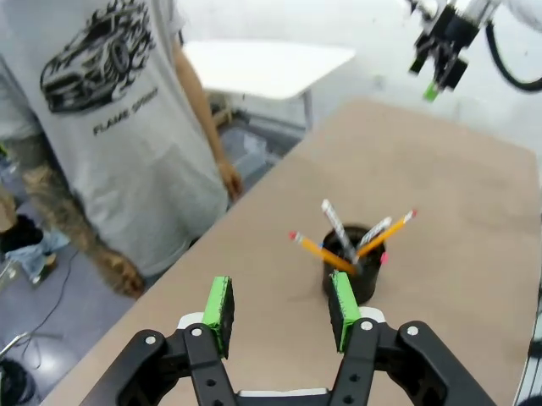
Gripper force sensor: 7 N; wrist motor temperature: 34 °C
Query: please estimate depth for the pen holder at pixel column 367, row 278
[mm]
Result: about 364 mm
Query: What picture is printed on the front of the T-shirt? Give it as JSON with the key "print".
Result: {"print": "a car with flames"}
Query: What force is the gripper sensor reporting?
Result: 7 N
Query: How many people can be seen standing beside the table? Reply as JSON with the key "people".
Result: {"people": 1}
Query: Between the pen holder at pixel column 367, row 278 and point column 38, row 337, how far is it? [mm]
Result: about 1752 mm
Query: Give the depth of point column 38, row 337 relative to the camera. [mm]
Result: about 1225 mm
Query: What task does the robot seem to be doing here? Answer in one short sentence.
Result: It seems to be reaching toward a black cup of pencils and pens, perhaps to pick one up or put one in.
